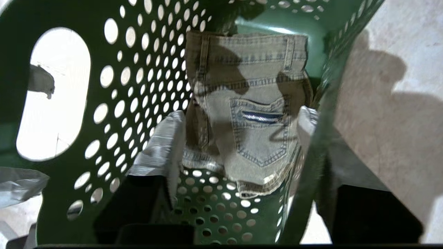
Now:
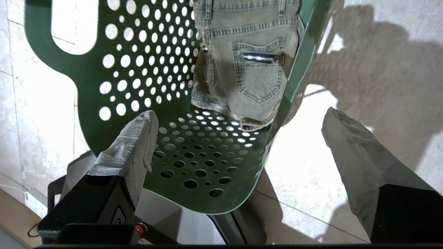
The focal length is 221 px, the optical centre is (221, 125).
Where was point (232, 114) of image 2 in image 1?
[228, 176]
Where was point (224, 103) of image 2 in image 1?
[218, 162]
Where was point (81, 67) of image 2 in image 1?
moved
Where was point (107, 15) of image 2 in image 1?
moved
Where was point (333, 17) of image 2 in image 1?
[351, 80]
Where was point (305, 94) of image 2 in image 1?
hidden
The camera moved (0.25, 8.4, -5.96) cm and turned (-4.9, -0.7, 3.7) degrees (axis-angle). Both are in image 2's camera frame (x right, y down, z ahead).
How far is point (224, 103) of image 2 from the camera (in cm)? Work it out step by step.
In image 1: (218, 162)
Lens distortion: small
Without the rotation = (218, 162) rotated by (4.9, 0.7, -3.7) degrees = (222, 143)
Shift in y = 143 - 103 = 40 px
Pixels from centre = 143 - 125 = 18 px
Depth = (focal length * move down - pixels from centre * move ahead) / shift = (221 * 8.4 - 18 * (-5.96)) / 40 = (1856.4 - (-107.28)) / 40 = 1963.68 / 40 = 49.1 cm
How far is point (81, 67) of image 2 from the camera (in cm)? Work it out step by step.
In image 1: it moved, so can't triangulate
Estimated depth: about 28.4 cm
